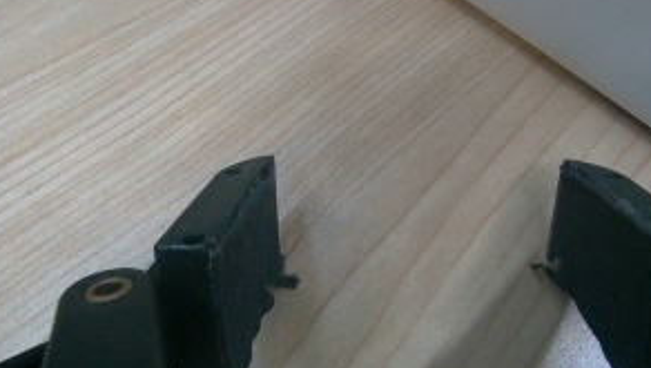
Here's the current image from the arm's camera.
**camera to the point at x=647, y=246 distance pls**
6.3 centimeters

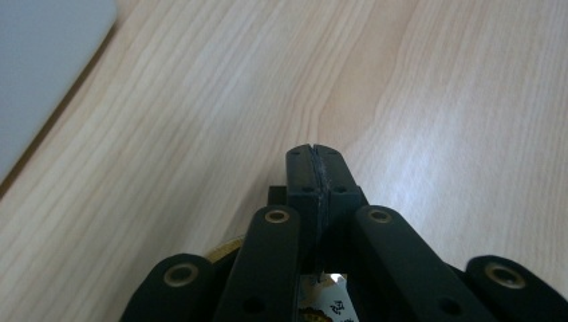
**camera to the point at x=369, y=274 distance pls**
6.7 centimeters

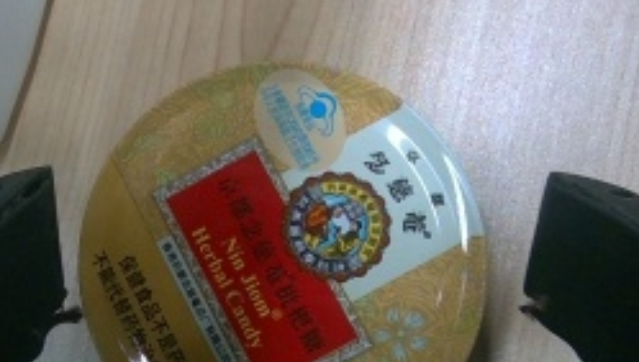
**camera to the point at x=132, y=286 distance pls**
9.2 centimeters

